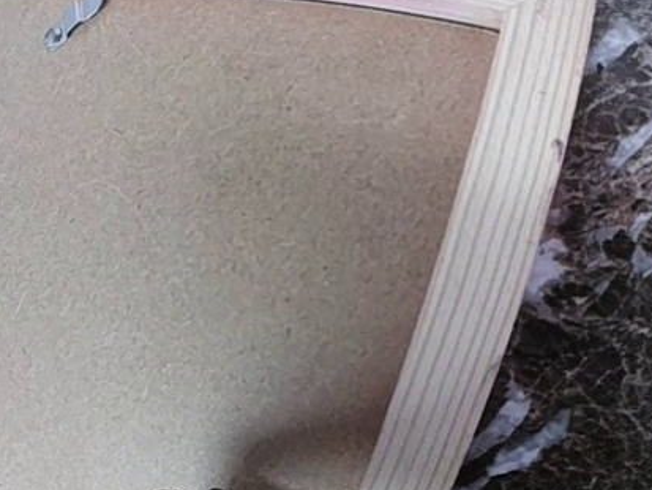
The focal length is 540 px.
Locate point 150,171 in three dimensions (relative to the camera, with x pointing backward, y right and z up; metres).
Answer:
(-0.118, -0.040, 0.017)

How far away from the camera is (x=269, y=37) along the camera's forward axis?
0.358 ft

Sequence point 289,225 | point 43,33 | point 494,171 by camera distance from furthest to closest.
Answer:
point 43,33 → point 289,225 → point 494,171

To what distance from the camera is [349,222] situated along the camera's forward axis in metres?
0.103

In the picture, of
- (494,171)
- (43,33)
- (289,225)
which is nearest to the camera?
(494,171)

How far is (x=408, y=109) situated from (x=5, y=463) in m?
0.149

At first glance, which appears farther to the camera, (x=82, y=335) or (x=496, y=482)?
(x=82, y=335)

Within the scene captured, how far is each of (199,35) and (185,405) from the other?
0.271 feet

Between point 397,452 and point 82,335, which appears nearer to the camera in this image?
point 397,452

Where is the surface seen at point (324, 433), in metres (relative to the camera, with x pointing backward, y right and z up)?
(-0.102, 0.000, -0.037)

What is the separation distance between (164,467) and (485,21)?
115mm

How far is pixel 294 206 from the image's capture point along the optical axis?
10.7cm

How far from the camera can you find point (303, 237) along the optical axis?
10.6cm

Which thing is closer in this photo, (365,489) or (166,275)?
(365,489)

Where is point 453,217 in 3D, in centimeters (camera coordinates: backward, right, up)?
(-8.9, 2.1, 0.5)

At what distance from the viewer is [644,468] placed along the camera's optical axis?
0.085 metres

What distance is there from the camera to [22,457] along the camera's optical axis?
131 millimetres

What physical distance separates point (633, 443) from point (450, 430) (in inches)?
1.46

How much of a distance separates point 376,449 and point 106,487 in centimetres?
7.3

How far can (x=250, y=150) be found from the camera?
0.361ft

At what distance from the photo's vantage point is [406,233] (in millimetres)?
99

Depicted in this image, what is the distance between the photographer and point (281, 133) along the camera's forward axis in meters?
0.108

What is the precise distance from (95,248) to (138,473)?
5.5cm
